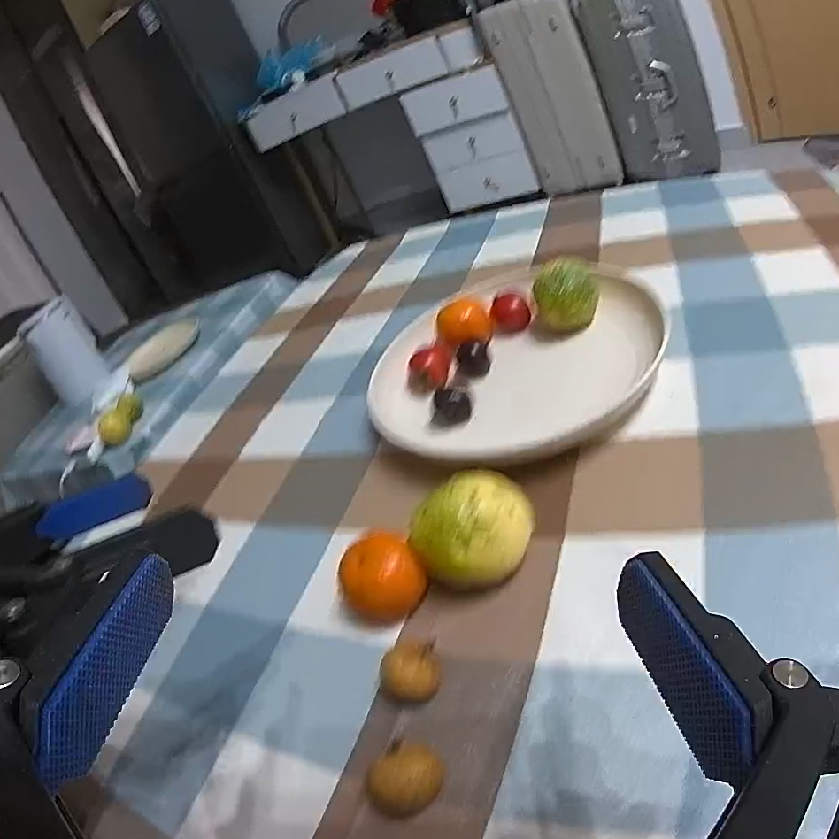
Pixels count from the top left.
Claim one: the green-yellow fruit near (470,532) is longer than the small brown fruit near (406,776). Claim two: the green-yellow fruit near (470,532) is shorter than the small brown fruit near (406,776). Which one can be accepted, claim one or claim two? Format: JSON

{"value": "claim one"}

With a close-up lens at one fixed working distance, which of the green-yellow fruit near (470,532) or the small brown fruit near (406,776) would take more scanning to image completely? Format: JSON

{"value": "the green-yellow fruit"}

